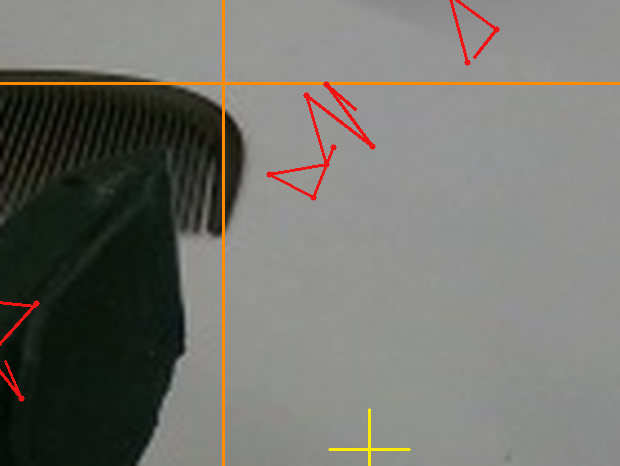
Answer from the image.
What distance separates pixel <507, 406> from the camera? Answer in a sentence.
Along the camera's viewing axis, pixel <507, 406> is 19.5 centimeters out.
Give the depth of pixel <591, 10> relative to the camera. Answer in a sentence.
The camera is separated from pixel <591, 10> by 28.9 centimeters.
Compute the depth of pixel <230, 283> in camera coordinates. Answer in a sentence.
As far as I can tell, pixel <230, 283> is 22.2 centimeters from the camera.
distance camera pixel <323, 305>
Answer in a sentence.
The image puts pixel <323, 305> at a depth of 21.6 centimeters.
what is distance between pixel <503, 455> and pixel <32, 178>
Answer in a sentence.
In the real scene, pixel <503, 455> and pixel <32, 178> are separated by 13.0 centimeters, point to point.
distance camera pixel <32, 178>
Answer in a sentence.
The camera is separated from pixel <32, 178> by 24.2 centimeters.
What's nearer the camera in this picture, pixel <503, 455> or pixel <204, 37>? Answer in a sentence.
Between pixel <503, 455> and pixel <204, 37>, the one closer to the camera is pixel <503, 455>.
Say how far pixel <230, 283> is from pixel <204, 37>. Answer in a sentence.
As the crow flies, pixel <230, 283> to pixel <204, 37> is 9.6 centimeters.
